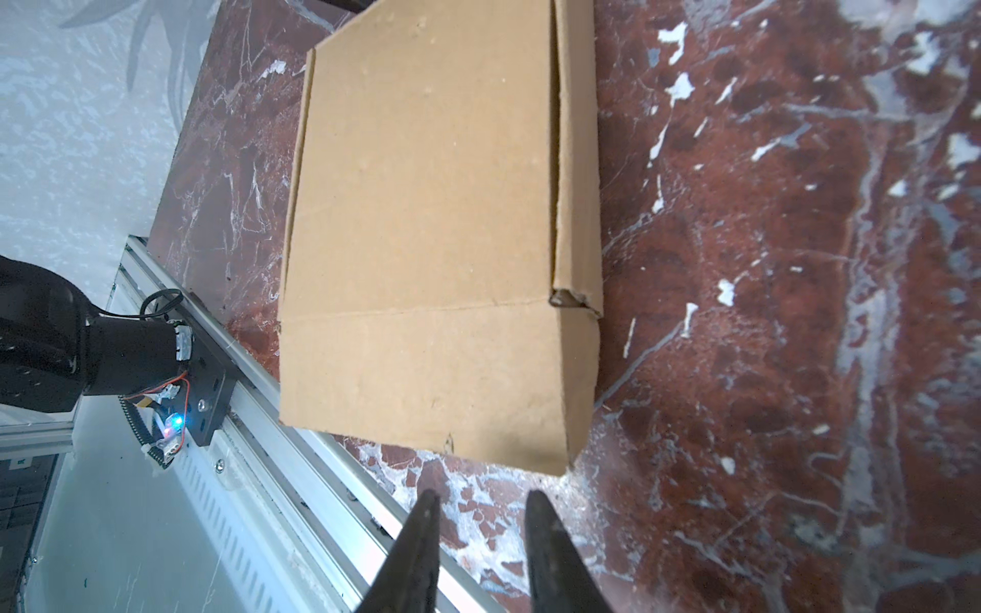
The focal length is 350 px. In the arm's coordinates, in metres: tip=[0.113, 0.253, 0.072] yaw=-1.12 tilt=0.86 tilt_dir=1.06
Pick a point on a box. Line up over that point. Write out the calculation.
Box: pixel (441, 292)
Going straight down, the gripper lands at: (556, 462)
Gap right in the image ≈ -0.021 m
Gap up in the image ≈ 0.061 m
Image right, in the arm's axes = (cos(yaw), sin(yaw)) = (cos(-1.12), sin(-1.12)) = (0.436, -0.900)
Image up, in the arm's axes = (-sin(yaw), cos(yaw)) = (0.900, 0.436)
Move = gap right × image right + gap up × image up = -0.021 × (0.436, -0.900) + 0.061 × (0.900, 0.436) = (0.046, 0.045) m
Goal = tip + move = (0.113, 0.253) + (0.046, 0.045) = (0.159, 0.298) m
Length of the move = √(0.046² + 0.045²) = 0.064 m
Lined up before moving (within 0.02 m)? 0.064 ≥ 0.02, so no
